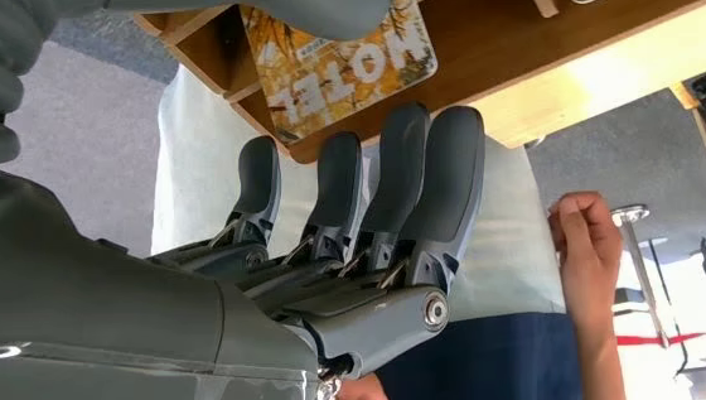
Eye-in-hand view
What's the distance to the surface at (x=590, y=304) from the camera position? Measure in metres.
Approximately 0.488 metres.

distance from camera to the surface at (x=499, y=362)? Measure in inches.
Depth: 15.0 inches.

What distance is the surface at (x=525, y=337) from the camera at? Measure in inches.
Looks like 15.3 inches.

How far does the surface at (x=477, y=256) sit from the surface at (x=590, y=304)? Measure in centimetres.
Around 12.4 centimetres.

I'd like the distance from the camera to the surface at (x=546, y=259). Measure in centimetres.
Roughly 48.7 centimetres.

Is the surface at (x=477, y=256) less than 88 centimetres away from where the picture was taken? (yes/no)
yes

